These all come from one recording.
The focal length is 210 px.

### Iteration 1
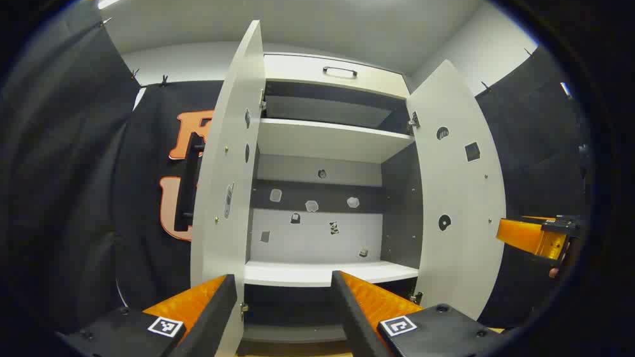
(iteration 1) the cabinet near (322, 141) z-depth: 55cm
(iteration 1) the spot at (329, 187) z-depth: 64cm

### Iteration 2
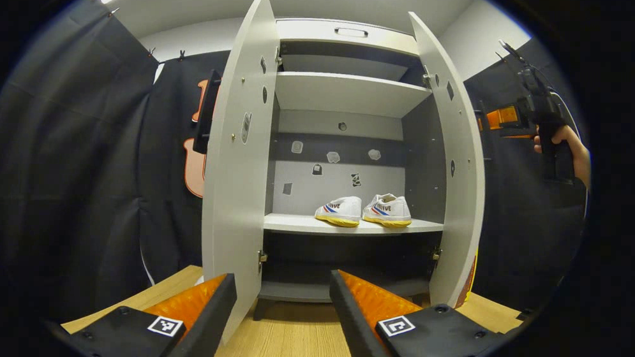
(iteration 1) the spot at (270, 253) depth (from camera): 56cm
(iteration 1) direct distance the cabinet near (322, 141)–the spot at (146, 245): 79cm
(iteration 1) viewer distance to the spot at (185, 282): 57cm
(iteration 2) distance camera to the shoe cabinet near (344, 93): 61cm
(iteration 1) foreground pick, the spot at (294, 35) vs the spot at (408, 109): the spot at (408, 109)
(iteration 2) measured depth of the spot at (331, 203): 50cm
